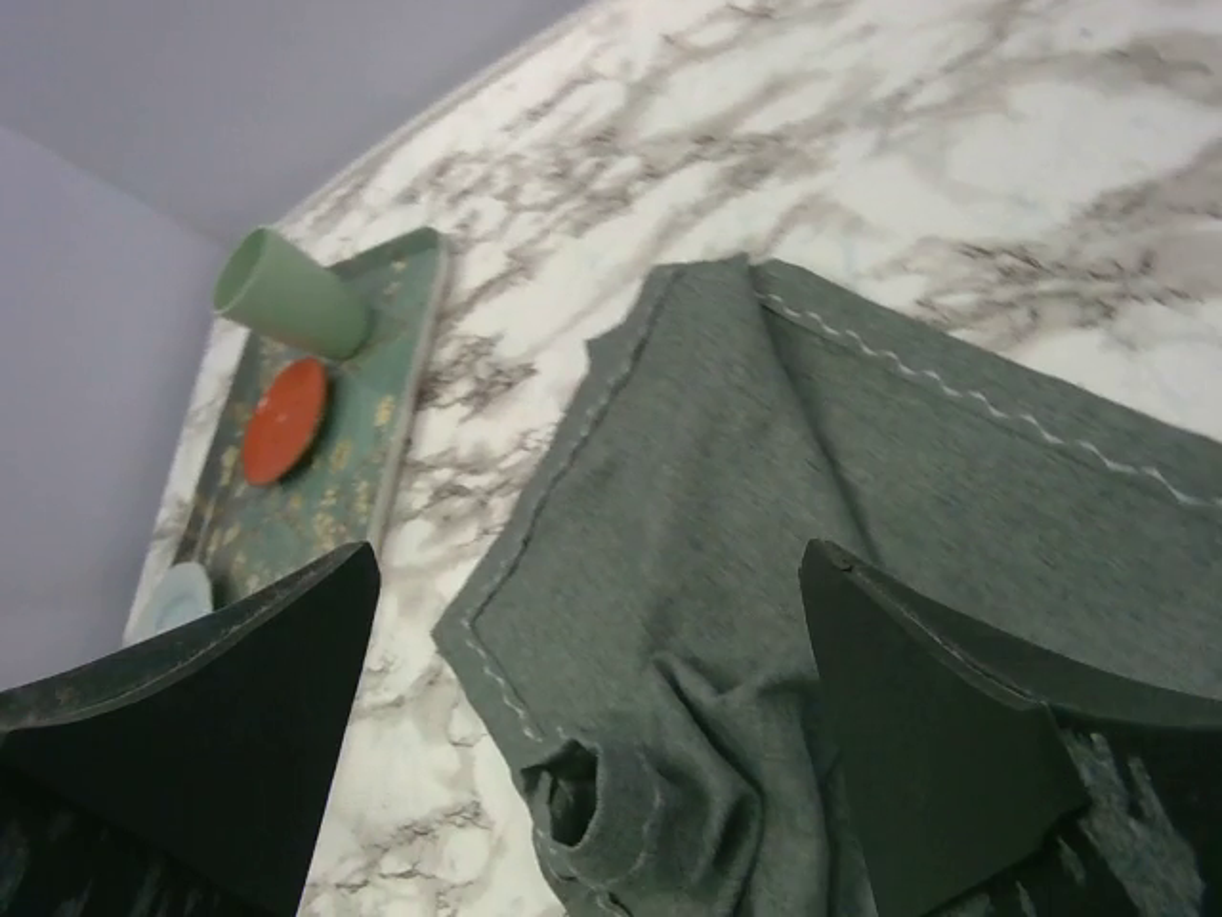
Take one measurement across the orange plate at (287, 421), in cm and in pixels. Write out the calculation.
Real span ≈ 11.6 cm
Edges: (254, 485), (316, 360)
Span in the image = √((316 − 254)² + (485 − 360)²) = 140 px
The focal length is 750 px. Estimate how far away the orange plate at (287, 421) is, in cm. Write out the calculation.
Depth = focal length × real span ÷ span in the image = 750 × 11.6 ÷ 140 = 62.1 cm
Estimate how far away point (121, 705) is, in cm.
7.5
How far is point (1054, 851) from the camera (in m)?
0.065
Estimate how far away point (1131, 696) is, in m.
0.073
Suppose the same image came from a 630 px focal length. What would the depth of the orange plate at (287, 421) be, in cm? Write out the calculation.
Depth = focal length × real span ÷ span in the image = 630 × 11.6 ÷ 140 = 52.2 cm
